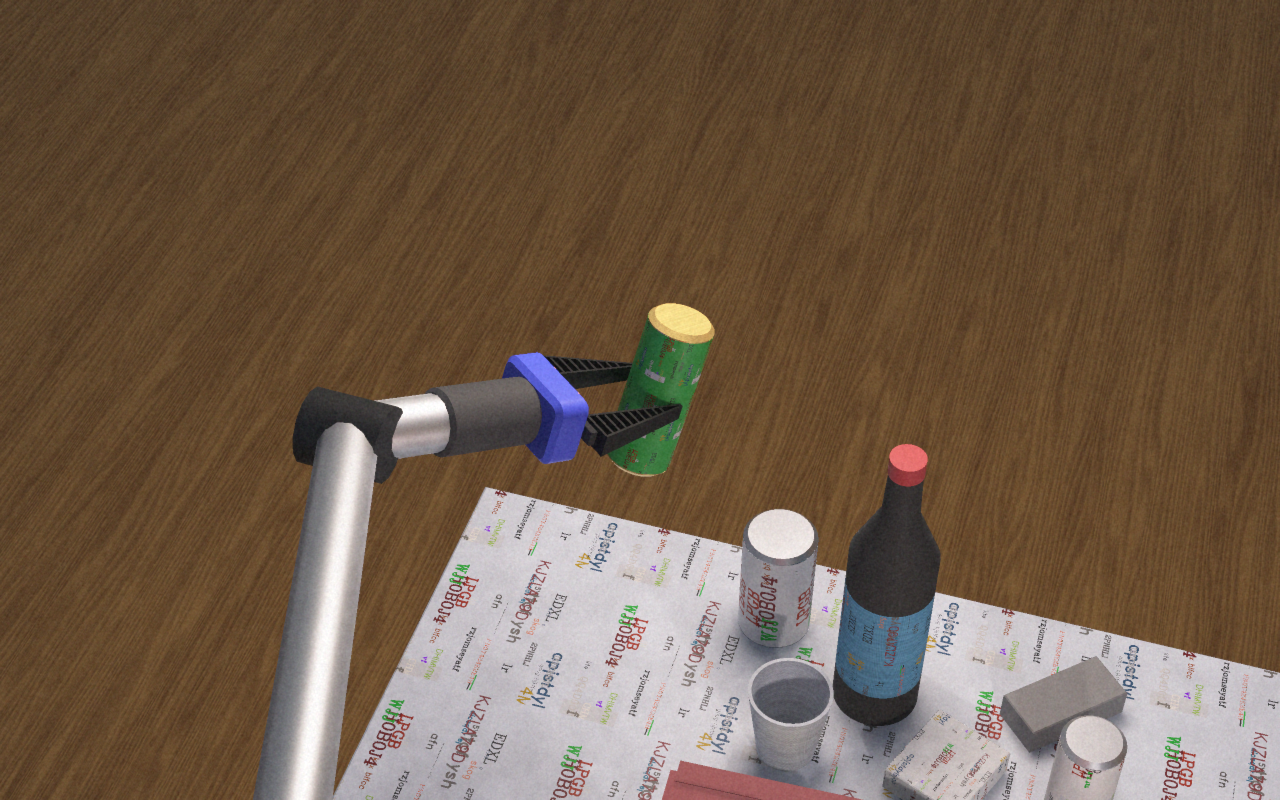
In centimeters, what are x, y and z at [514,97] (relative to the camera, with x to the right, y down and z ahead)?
(-24.6, -59.3, 403.2)

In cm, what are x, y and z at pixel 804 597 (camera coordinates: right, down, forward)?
(14.6, 17.5, 182.8)

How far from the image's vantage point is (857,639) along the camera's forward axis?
1.74m

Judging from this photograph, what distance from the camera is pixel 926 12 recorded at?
425.2 centimetres

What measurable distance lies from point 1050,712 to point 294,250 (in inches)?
87.32

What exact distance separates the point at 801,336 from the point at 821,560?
51.0cm

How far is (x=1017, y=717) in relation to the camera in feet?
5.86

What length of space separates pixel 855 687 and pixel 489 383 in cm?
48.2

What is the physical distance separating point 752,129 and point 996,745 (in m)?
2.35

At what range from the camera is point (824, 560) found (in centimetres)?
318.5

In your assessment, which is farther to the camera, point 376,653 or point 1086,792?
point 376,653

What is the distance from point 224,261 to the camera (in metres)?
3.68

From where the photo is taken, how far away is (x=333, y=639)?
1.22 m

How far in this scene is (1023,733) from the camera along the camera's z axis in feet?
5.86

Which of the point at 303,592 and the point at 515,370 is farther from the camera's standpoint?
the point at 515,370

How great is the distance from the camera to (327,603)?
1.24m

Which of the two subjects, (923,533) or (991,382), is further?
(991,382)
